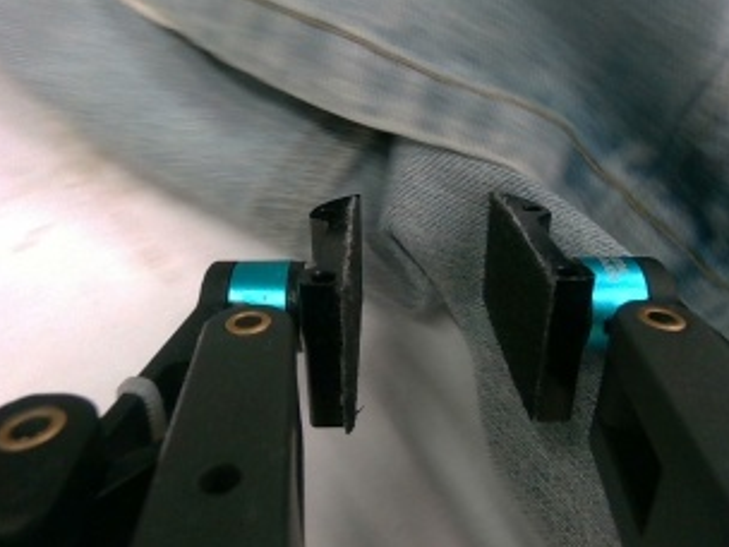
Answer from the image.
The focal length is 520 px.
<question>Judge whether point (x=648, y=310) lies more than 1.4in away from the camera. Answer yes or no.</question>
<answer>yes</answer>
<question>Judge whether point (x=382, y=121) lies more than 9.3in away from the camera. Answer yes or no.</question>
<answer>no</answer>
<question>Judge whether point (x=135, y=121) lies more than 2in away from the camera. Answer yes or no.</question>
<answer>yes</answer>
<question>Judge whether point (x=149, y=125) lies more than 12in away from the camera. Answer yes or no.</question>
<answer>no</answer>
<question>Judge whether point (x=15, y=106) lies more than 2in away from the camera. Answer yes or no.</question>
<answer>yes</answer>
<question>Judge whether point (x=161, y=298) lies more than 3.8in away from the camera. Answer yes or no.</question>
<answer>yes</answer>
